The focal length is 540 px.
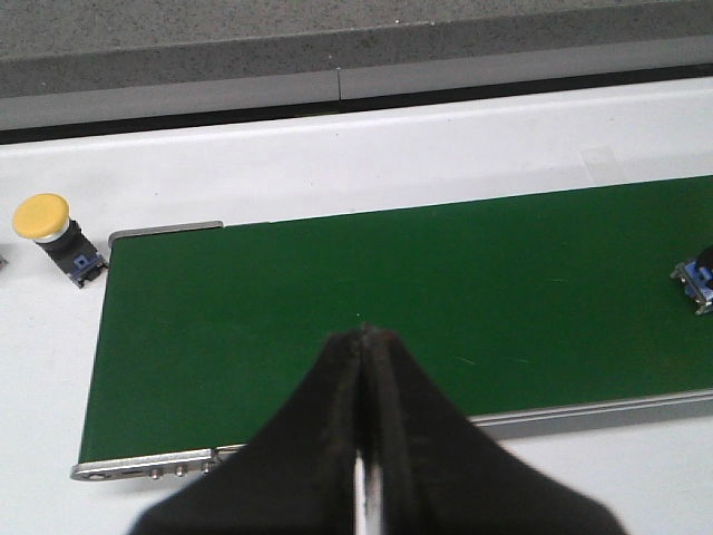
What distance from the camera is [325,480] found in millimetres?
62

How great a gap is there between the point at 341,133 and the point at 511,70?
0.562 feet

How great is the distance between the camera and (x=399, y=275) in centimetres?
36.0

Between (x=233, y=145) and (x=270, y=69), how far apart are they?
8.1cm

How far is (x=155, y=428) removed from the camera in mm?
313

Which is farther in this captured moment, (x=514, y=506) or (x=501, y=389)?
(x=501, y=389)

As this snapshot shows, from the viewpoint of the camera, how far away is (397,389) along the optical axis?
87 mm

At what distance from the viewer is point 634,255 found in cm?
36.0

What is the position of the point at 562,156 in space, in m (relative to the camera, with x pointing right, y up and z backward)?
(0.185, 0.078, -0.496)

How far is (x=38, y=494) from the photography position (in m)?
0.359

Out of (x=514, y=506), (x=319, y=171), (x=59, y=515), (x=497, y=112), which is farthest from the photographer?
(x=497, y=112)

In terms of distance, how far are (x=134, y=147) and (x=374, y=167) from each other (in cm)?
22.6

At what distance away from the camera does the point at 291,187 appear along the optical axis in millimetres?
486

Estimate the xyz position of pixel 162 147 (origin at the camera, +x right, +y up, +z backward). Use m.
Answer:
(-0.183, 0.089, -0.514)

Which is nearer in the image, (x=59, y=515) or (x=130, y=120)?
(x=59, y=515)

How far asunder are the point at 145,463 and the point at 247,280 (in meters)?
0.122

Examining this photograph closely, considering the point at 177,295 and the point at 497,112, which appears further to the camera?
the point at 497,112

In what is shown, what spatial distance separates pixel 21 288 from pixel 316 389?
1.436 feet

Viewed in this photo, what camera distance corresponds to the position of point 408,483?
0.213ft

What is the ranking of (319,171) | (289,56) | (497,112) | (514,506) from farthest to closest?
(497,112) → (319,171) → (289,56) → (514,506)

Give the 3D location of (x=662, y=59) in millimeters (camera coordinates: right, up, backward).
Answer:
(293, 176, -530)

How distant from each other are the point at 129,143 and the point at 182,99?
6.6cm

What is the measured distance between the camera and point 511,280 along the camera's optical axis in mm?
354
